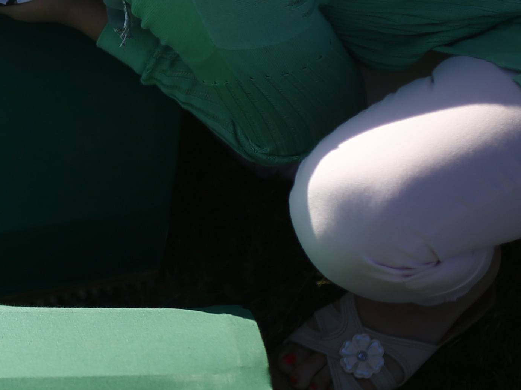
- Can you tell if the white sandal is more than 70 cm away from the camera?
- yes
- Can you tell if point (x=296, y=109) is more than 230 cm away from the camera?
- no
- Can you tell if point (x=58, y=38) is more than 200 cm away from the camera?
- no
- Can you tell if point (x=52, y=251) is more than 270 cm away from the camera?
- no
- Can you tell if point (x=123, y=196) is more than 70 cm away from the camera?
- yes
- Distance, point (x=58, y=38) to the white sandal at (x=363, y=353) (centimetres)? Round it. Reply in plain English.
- roughly 41 cm
